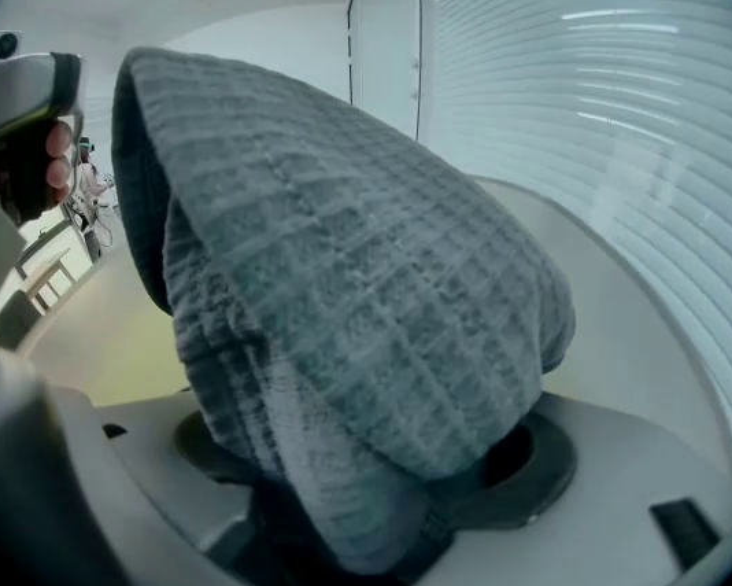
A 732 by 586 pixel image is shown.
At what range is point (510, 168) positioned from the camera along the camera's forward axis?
0.286 meters

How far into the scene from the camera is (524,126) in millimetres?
226

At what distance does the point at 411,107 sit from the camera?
19.81 inches

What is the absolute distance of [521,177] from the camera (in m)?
0.270

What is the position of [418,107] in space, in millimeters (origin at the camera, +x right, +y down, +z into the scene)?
(163, -562, 483)

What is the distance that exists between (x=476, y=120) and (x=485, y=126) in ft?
0.126

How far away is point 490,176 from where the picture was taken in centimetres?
34.3

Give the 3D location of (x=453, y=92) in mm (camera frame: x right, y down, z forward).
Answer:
(215, -484, 352)

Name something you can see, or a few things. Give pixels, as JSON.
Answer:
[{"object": "thick grey knit garment", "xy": [365, 276]}]

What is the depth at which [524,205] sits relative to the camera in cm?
12.5

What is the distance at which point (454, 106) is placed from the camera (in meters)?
0.367

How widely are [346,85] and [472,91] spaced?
237.6 centimetres

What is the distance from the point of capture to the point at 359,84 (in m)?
1.132
